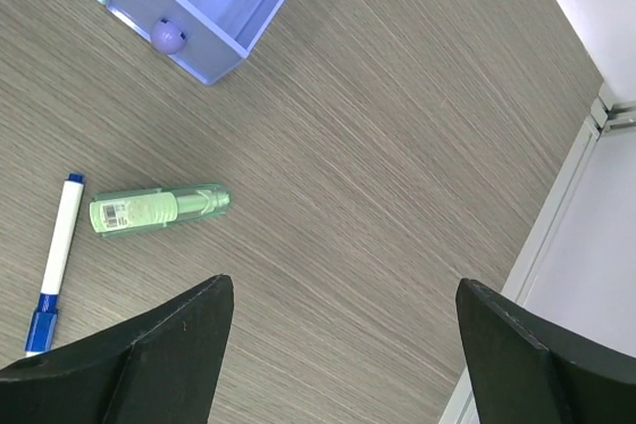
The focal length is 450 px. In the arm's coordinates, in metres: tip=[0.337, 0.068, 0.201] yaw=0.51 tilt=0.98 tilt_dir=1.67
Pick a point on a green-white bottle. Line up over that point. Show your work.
Green-white bottle: at (125, 213)
Going straight down, the gripper lands at: (209, 252)
Offset right in the image ~ -0.054 m
Offset up in the image ~ 0.026 m
Image right, in the arm's axes = (cos(yaw), sin(yaw)) = (cos(0.51), sin(0.51)) = (0.873, 0.488)
Image up, in the arm's axes = (-sin(yaw), cos(yaw)) = (-0.488, 0.873)
Move = offset right * image right + offset up * image up = -0.054 * (0.873, 0.488) + 0.026 * (-0.488, 0.873) = (-0.060, -0.004) m
New position = tip + move = (0.337, 0.068) + (-0.060, -0.004) = (0.277, 0.064) m
Distance to move = sqrt((-0.060)**2 + (-0.004)**2) = 0.060 m
Already lined up (within 0.02 m)? 0.060 >= 0.02, so no
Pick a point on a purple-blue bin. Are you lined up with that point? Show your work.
Purple-blue bin: at (210, 40)
Going straight down, the gripper lands at: (209, 252)
Offset right in the image ~ -0.017 m
Offset up in the image ~ 0.119 m
Image right, in the arm's axes = (cos(yaw), sin(yaw)) = (cos(0.51), sin(0.51)) = (0.873, 0.488)
Image up, in the arm's axes = (-sin(yaw), cos(yaw)) = (-0.488, 0.873)
Move = offset right * image right + offset up * image up = -0.017 * (0.873, 0.488) + 0.119 * (-0.488, 0.873) = (-0.073, 0.096) m
New position = tip + move = (0.337, 0.068) + (-0.073, 0.096) = (0.264, 0.164) m
Distance to move = sqrt((-0.073)**2 + 0.096**2) = 0.121 m
Lined up (within 0.02 m)? 0.121 >= 0.02, so no
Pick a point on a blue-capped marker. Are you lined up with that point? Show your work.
Blue-capped marker: at (39, 339)
Going straight down, the gripper lands at: (209, 252)
Offset right in the image ~ -0.098 m
Offset up in the image ~ -0.047 m
Image right, in the arm's axes = (cos(yaw), sin(yaw)) = (cos(0.51), sin(0.51)) = (0.873, 0.488)
Image up, in the arm's axes = (-sin(yaw), cos(yaw)) = (-0.488, 0.873)
Move = offset right * image right + offset up * image up = -0.098 * (0.873, 0.488) + (-0.047) * (-0.488, 0.873) = (-0.063, -0.089) m
New position = tip + move = (0.337, 0.068) + (-0.063, -0.089) = (0.274, -0.021) m
Distance to move = sqrt((-0.063)**2 + (-0.089)**2) = 0.109 m
Lined up (within 0.02 m)? 0.109 >= 0.02, so no
